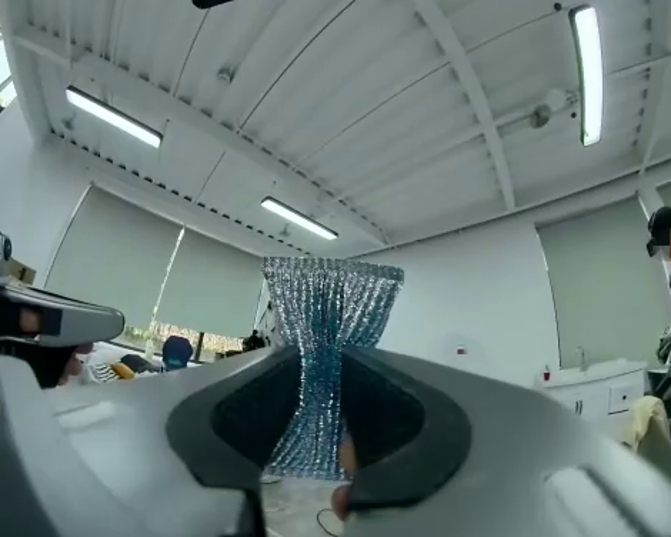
Operator: How far from the camera would you say the point at 403,260 is? (in feet) Just the number.
Robot: 10.7
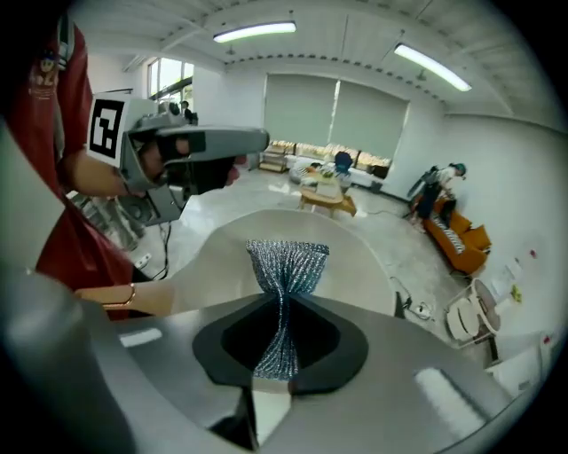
Operator: How far from the camera would you say the scrubber at pixel 287,266 is? (in feet) Just the number.
Robot: 0.3
